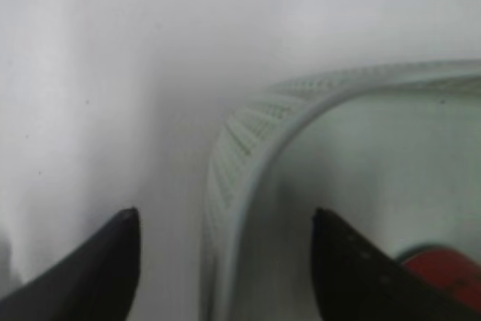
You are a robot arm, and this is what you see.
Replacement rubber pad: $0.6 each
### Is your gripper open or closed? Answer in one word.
Open

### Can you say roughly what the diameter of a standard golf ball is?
About 4.3 cm

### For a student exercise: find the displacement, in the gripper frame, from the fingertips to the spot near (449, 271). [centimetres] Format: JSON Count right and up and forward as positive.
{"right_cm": 9.1, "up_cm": -3.8, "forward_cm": 3.5}

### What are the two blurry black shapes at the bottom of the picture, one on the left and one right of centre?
My gripper's fingers

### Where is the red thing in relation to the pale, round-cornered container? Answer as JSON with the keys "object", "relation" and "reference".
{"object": "red thing", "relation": "in", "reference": "pale container"}

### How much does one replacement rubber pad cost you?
$0.6

